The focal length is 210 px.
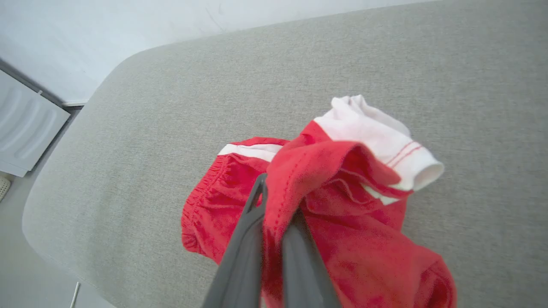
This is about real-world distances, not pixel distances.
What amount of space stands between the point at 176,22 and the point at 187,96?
0.427 metres

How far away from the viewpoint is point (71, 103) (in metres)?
1.334

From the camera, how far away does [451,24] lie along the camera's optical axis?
0.240 metres

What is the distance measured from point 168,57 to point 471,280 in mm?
561

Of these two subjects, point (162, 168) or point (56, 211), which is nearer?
point (162, 168)

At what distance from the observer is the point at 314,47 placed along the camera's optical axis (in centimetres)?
29.3

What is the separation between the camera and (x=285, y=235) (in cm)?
7.4

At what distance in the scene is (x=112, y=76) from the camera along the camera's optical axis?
50.6 cm

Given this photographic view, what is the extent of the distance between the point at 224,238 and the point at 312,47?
0.903 ft

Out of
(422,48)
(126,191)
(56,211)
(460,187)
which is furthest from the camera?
(56,211)

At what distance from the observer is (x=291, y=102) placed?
249mm

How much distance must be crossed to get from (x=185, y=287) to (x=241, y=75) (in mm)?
279

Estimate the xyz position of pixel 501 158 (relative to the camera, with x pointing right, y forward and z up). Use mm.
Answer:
(179, 157, 9)

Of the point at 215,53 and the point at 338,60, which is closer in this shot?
the point at 338,60

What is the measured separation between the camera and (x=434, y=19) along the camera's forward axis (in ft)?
0.834

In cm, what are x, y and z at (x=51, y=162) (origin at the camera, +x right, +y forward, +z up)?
(-46.2, 41.5, 1.4)

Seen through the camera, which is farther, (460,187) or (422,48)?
(422,48)

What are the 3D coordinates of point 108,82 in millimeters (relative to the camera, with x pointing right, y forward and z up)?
(-402, 494, 209)

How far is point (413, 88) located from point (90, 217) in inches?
17.44

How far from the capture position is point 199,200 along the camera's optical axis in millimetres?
180

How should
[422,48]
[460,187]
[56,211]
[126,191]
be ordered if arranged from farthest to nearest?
[56,211], [126,191], [422,48], [460,187]

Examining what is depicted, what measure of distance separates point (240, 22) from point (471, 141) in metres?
0.566

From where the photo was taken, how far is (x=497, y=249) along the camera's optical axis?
0.138 meters
